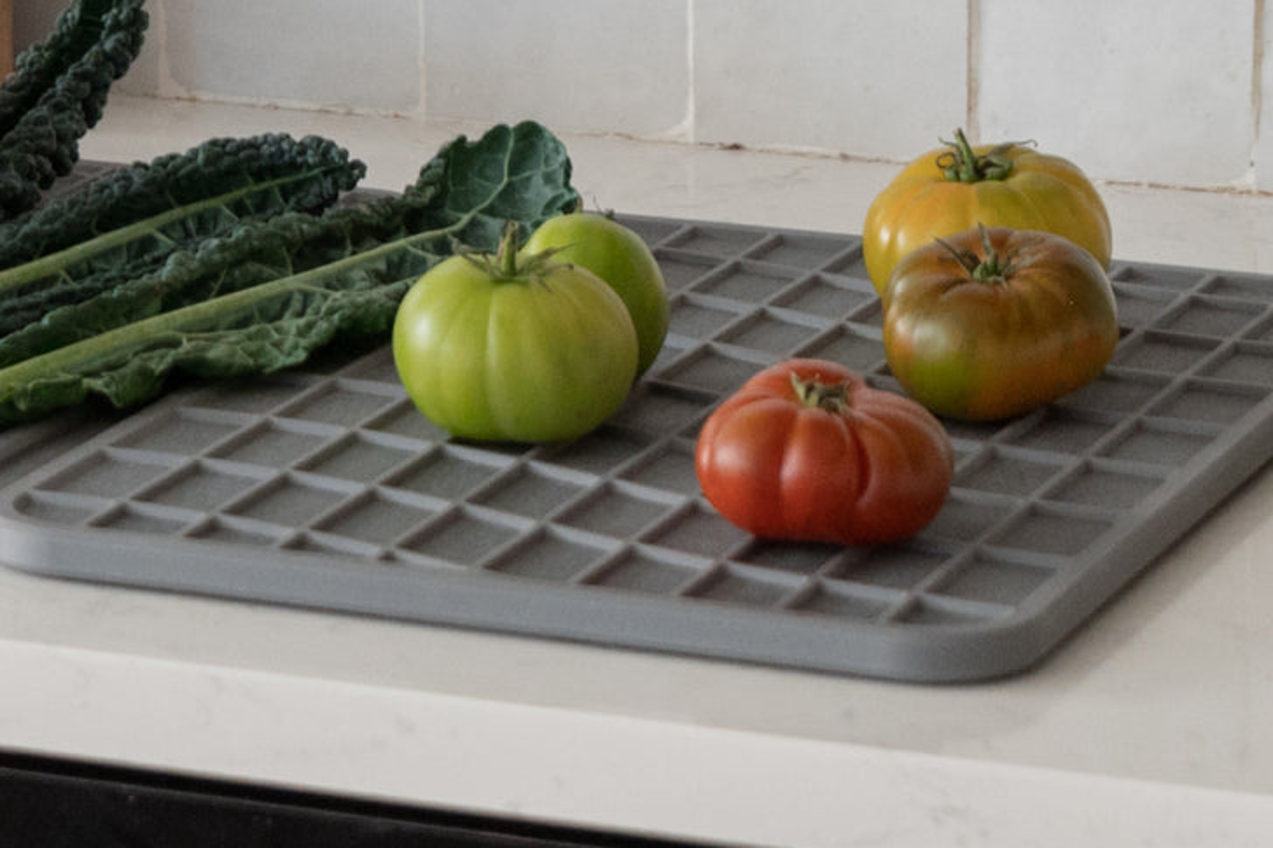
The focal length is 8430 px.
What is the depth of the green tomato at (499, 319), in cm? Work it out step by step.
Edge pixels: (391, 340), (637, 340)
Physical size ≈ 8.2 cm
Apparent size = 637 - 391 = 246 px
Depth = focal length · physical size / apparent size = 8430 · 8.2 / 246 = 281.0 cm
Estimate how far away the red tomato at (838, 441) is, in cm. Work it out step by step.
Edge pixels: (694, 455), (953, 455)
Physical size ≈ 8.4 cm
Apparent size = 953 - 694 = 259 px
Depth = focal length · physical size / apparent size = 8430 · 8.4 / 259 = 273.4 cm
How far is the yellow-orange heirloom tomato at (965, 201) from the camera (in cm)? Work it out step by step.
Edge pixels: (863, 235), (1107, 207)
Physical size ≈ 8.4 cm
Apparent size = √((1107 - 863)² + (235 - 207)²) = 246 px
Depth = focal length · physical size / apparent size = 8430 · 8.4 / 246 = 287.9 cm
